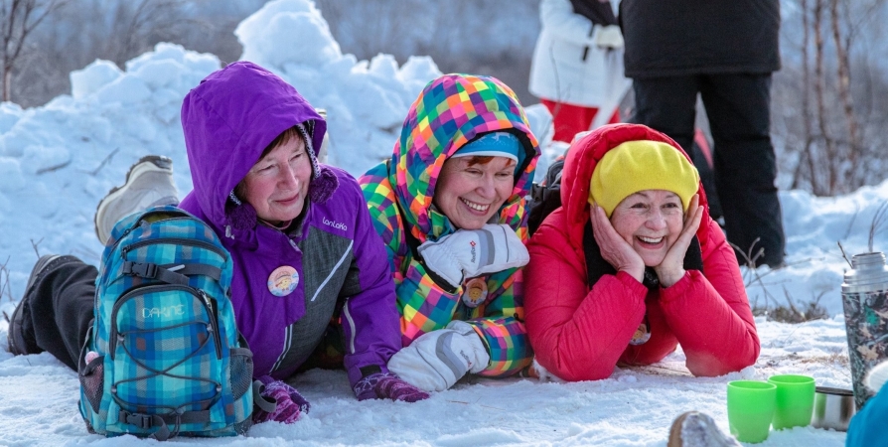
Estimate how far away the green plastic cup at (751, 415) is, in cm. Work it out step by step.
Edges: (751, 380), (751, 443)
Real size ≈ 15.9 cm
Size in pixels = 443 − 380 = 63 px
Focal length ≈ 1800 px
Distance = focal length × real size ÷ size in pixels = 1800 × 15.9 ÷ 63 = 454.3 cm
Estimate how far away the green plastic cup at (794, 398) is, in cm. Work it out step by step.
Edges: (790, 374), (790, 428)
Real size ≈ 14.2 cm
Size in pixels = 428 − 374 = 54 px
Distance = focal length × real size ÷ size in pixels = 1800 × 14.2 ÷ 54 = 473.3 cm
